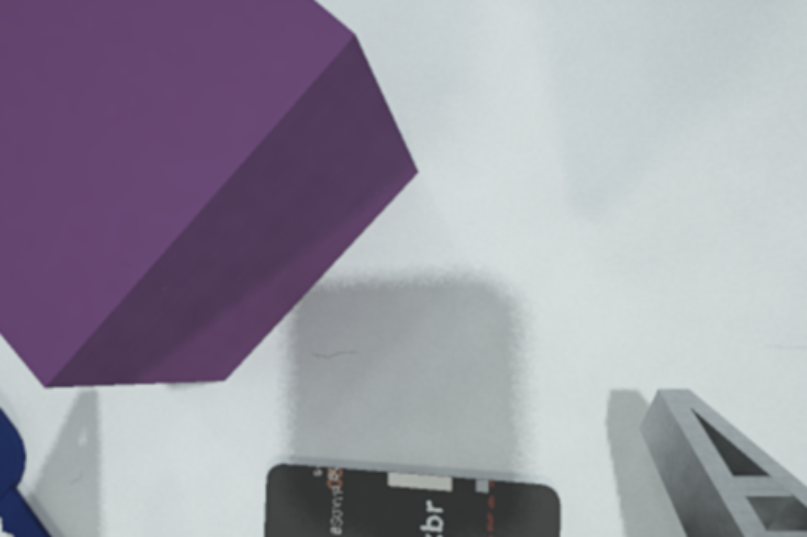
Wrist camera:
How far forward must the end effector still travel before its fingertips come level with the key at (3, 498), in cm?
2.2 cm.
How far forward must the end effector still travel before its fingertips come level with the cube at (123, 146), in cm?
1.1 cm.
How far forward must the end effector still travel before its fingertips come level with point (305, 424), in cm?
2.2 cm.
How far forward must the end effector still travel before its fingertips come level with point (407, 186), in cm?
5.0 cm.
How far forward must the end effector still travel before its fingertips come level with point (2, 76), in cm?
2.3 cm.
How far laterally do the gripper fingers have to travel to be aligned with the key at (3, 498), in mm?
Approximately 66 mm to the left.
